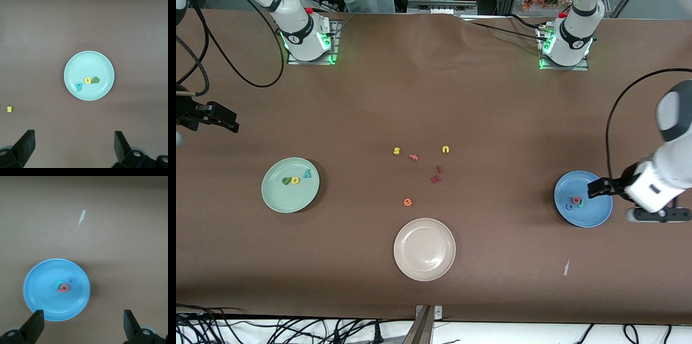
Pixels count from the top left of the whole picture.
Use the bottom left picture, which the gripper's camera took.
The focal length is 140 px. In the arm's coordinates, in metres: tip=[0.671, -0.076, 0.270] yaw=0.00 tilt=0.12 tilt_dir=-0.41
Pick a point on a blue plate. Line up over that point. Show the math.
Blue plate: pixel (35, 281)
Spot straight below the gripper: (80, 270)
Error right in the image ≈ -0.140 m
Error up in the image ≈ -0.030 m
Image right, in the arm's axes = (cos(yaw), sin(yaw)) = (cos(0.00), sin(0.00)) = (1.000, 0.000)
Image up, in the arm's axes = (-sin(yaw), cos(yaw)) = (0.000, 1.000)
Move = error right × image right + error up × image up = -0.140 × (1.000, 0.000) + (-0.030) × (0.000, 1.000) = (-0.140, -0.030) m
New position = tip + move = (0.671, -0.076) + (-0.140, -0.030) = (0.531, -0.106) m
Distance to move = √((-0.140)² + (-0.030)²) = 0.143 m
Lined up already (within 0.02 m)? 0.143 ≥ 0.02, so no
